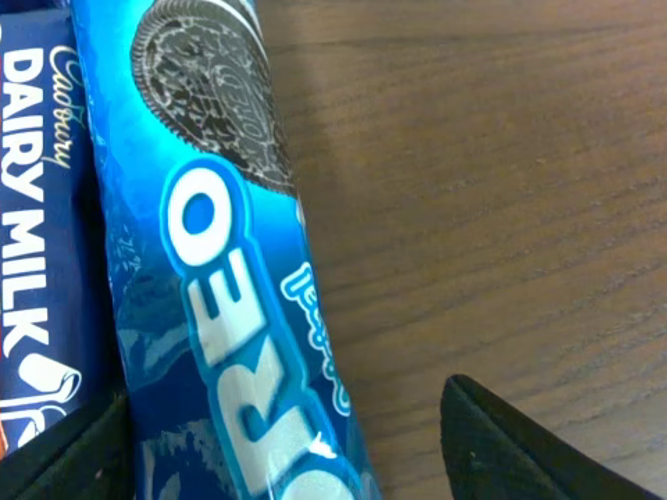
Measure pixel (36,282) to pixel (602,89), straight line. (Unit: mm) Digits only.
167
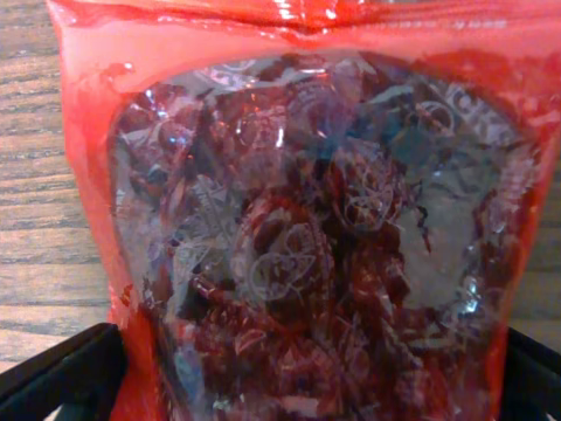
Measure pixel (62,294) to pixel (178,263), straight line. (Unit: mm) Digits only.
58
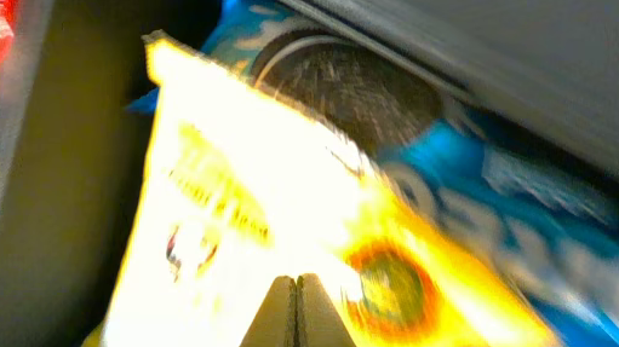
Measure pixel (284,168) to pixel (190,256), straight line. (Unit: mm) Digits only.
46
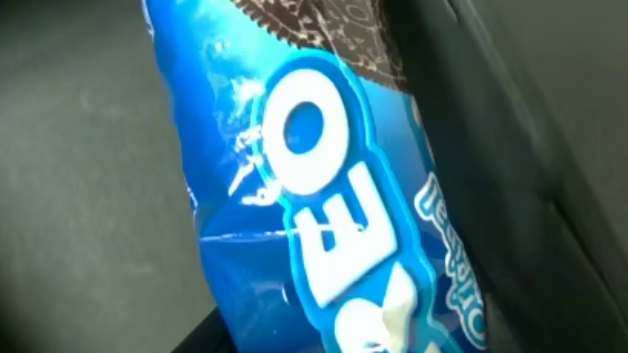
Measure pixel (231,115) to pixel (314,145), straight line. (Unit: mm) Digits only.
13
